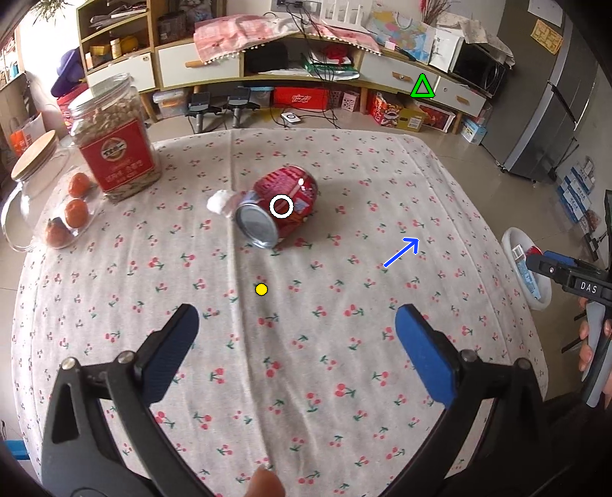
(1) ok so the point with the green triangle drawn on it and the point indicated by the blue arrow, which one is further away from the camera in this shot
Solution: The point with the green triangle drawn on it.
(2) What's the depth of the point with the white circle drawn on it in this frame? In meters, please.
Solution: Around 0.231 metres.
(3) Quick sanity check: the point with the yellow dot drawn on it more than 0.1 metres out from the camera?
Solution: Yes.
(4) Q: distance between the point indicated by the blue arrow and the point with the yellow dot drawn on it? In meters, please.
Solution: Around 0.192 metres.
